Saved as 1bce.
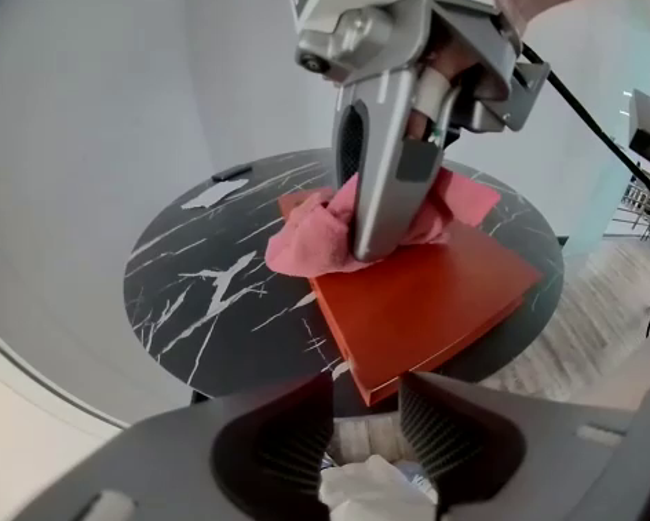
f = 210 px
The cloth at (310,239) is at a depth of 107 millimeters.
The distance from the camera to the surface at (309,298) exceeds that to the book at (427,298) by 58 millimeters.
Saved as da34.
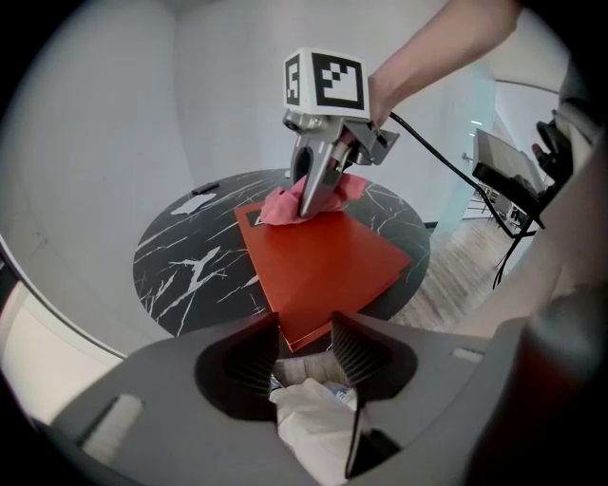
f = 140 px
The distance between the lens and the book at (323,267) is 149 millimeters.
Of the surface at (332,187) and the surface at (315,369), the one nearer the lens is the surface at (332,187).
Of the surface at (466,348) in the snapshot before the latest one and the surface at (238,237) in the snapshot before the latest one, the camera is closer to the surface at (466,348) in the snapshot before the latest one.
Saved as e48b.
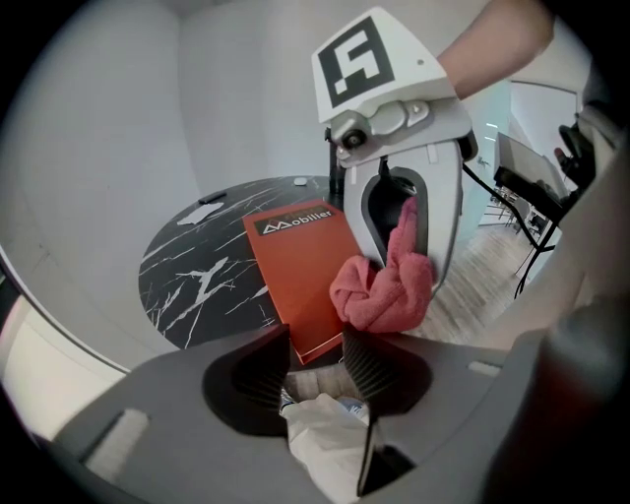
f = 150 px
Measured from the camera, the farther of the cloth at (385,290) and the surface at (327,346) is the surface at (327,346).
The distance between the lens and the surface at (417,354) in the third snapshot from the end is 94 millimeters.
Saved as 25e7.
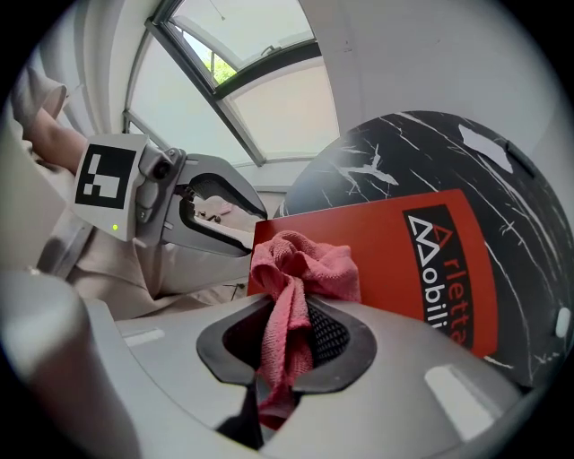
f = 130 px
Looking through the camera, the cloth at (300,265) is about 105 millimeters away.
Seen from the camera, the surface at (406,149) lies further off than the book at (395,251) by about 70 millimeters.
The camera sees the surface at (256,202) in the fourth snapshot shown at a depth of 151 millimeters.
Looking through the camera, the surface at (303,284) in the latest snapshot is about 102 millimeters away.
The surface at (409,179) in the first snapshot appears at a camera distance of 88 millimeters.
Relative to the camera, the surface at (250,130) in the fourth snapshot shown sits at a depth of 1097 millimeters.
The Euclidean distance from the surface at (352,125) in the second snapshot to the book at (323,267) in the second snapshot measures 146 millimeters.
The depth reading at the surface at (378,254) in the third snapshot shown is 122 millimeters.
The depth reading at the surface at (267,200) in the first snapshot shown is 361 millimeters.
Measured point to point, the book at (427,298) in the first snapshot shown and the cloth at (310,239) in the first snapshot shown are 81 millimeters apart.
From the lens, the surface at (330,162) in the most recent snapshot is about 215 millimeters away.
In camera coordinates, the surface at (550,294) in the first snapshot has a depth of 131 millimeters.
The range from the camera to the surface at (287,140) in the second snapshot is 781 millimeters.
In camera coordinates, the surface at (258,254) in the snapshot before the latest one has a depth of 176 millimeters.
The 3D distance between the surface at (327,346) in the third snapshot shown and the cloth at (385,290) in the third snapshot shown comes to 68 millimeters.
